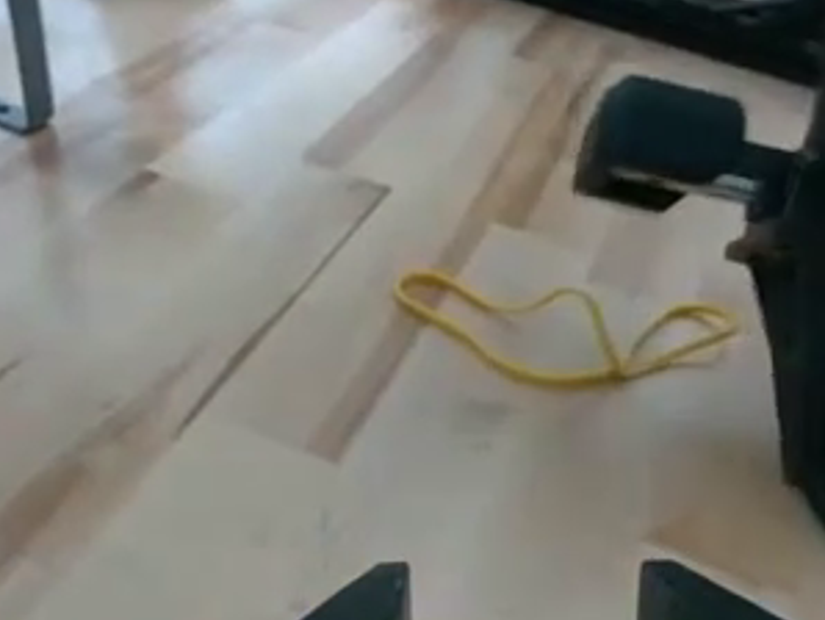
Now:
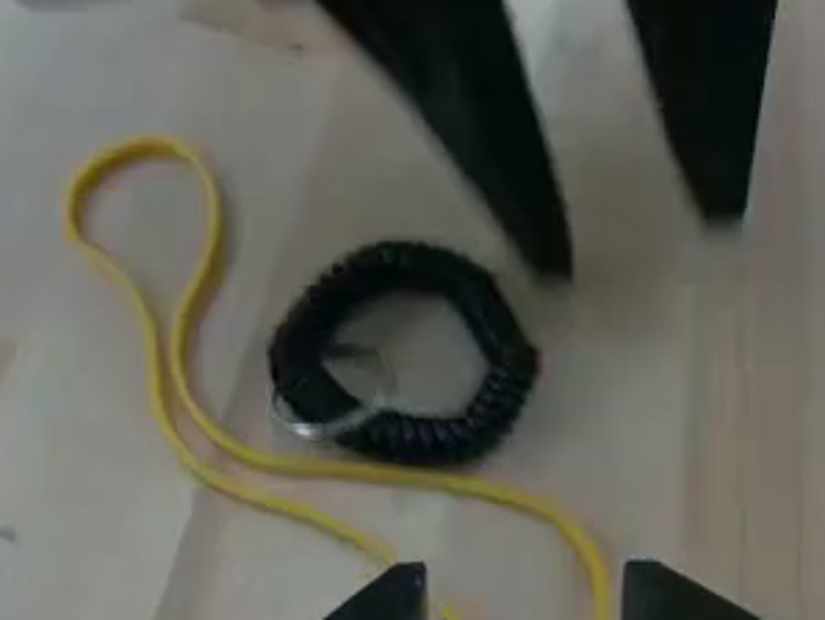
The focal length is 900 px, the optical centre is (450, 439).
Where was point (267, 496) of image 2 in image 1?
out of view
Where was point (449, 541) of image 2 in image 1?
out of view
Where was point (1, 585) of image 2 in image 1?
out of view
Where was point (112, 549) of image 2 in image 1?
out of view
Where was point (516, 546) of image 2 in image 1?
out of view
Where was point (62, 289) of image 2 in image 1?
out of view
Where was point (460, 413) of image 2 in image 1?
out of view
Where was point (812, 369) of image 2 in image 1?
out of view
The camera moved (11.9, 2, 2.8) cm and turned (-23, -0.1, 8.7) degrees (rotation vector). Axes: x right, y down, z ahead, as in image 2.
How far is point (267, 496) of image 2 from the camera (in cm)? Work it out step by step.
Match in image 1: out of view, so can't triangulate
Depth ≈ 15.4 cm
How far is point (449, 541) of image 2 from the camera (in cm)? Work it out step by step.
Match in image 1: out of view, so can't triangulate
Depth ≈ 15.5 cm
